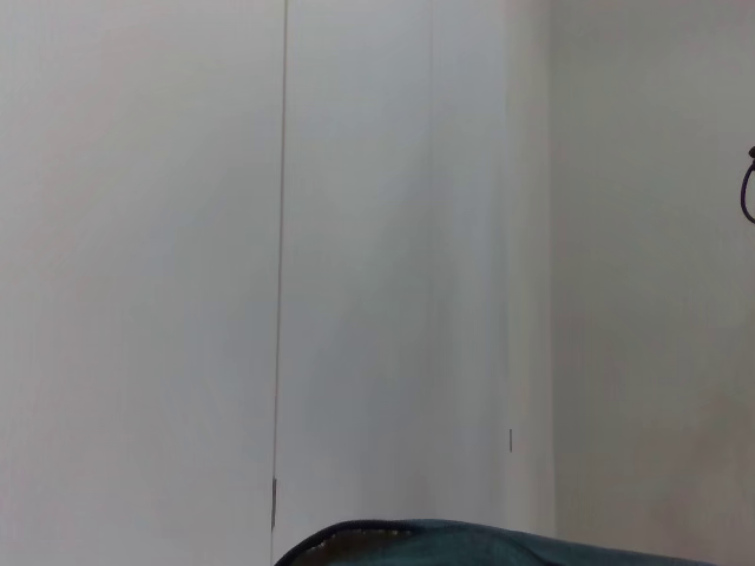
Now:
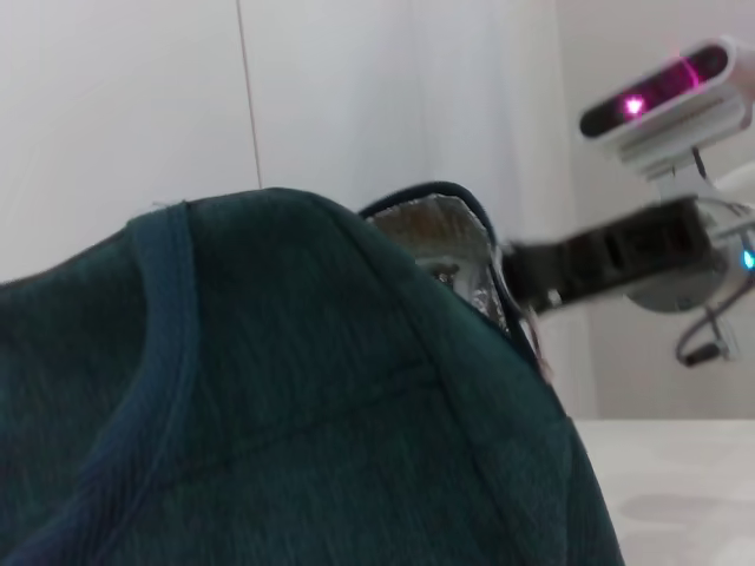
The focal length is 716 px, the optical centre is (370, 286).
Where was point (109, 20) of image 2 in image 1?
[164, 161]
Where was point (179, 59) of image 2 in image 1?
[223, 203]
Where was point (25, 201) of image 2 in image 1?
[50, 344]
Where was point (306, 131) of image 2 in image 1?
[327, 279]
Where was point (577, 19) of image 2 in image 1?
[569, 186]
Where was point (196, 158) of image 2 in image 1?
[223, 303]
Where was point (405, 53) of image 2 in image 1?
[422, 208]
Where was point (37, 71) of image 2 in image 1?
[87, 207]
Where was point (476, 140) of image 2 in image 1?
[474, 295]
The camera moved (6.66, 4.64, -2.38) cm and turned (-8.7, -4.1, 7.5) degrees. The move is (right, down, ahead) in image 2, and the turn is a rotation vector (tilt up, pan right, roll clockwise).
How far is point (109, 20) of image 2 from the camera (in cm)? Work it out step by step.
In image 1: (164, 161)
Lens distortion: small
With the camera's turn undone = (164, 161) rotated by (8.7, 4.1, -7.5) degrees = (190, 74)
Parallax in x = 190 − 109 = 81 px
Pixels from centre = 190 − 370 = -180 px
Depth = (focal length × move right − pixels from centre × move ahead) / parallax = (716 × 6.66 − (-180) × (-2.38)) / 81 = (4768.56 − 428.4) / 81 = 4340.16 / 81 = 53.6 cm
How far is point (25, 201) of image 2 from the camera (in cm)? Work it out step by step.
In image 1: (50, 344)
Lens distortion: small
With the camera's turn undone = (50, 344) rotated by (8.7, 4.1, -7.5) degrees = (114, 272)
Parallax in x = 114 − 25 = 89 px
Pixels from centre = 114 − 370 = -256 px
Depth = (focal length × move right − pixels from centre × move ahead) / parallax = (716 × 6.66 − (-256) × (-2.38)) / 89 = (4768.56 − 609.28) / 89 = 4159.28 / 89 = 46.7 cm
